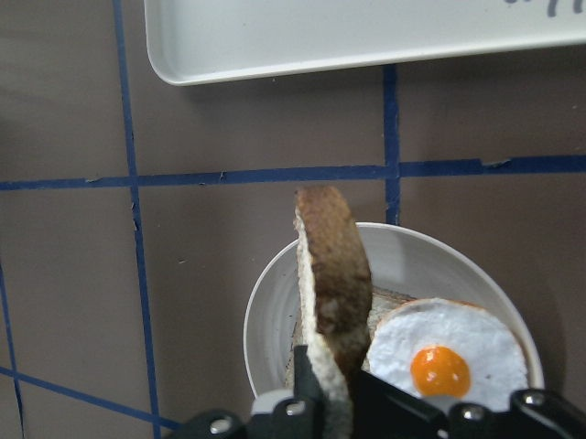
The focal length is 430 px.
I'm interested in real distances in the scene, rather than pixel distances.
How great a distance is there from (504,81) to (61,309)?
1.554ft

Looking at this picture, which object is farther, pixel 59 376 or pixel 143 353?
pixel 59 376

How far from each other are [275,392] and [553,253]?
0.645 ft

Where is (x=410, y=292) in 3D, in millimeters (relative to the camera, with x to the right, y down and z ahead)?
(76, 48, 281)

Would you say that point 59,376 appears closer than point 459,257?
No

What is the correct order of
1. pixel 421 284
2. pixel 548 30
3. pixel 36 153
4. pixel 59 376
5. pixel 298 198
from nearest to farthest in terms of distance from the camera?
pixel 298 198
pixel 548 30
pixel 421 284
pixel 36 153
pixel 59 376

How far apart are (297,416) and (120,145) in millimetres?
349

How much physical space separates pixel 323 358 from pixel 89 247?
14.78 inches

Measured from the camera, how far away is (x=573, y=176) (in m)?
0.237

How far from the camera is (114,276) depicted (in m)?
0.421

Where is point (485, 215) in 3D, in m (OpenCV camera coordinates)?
(0.116, -0.003, 0.260)

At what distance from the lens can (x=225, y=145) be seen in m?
0.341

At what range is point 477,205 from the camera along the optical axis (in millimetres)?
261

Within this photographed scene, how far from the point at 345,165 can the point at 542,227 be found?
12.7 cm

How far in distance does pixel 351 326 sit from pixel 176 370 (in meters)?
0.320

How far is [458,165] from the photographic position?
10.39 inches

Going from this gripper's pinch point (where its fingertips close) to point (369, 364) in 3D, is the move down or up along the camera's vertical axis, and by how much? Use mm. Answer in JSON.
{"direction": "down", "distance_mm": 38}

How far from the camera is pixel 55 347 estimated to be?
483 millimetres

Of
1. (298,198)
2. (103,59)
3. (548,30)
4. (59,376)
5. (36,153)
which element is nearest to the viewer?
(298,198)

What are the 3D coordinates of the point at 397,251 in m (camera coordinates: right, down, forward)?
(0.066, 0.020, 0.273)

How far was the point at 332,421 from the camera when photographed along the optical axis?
0.123 m

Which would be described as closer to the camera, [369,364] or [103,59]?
[369,364]

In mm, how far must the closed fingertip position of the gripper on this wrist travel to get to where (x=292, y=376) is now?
166

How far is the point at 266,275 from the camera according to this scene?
0.307m

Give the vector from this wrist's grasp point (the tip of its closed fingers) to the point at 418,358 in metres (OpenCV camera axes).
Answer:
(0.063, 0.027, 0.097)

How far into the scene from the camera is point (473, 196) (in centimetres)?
26.2

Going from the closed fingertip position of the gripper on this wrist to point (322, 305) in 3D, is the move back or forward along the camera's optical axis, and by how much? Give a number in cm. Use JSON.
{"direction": "back", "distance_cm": 3.4}
